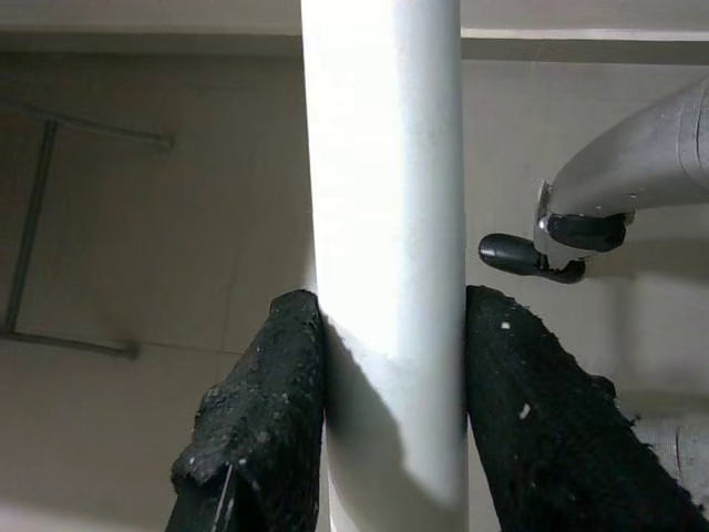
Compared with point column 641, row 316, point column 203, row 196 is farther from the lens by 154 mm.
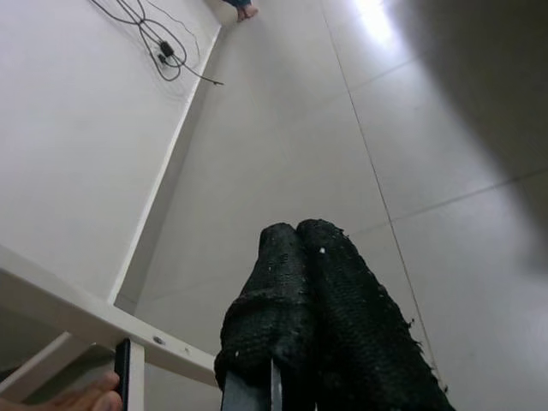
Compared with point column 512, row 47, point column 415, row 58 is farther from the lens by 169 mm.
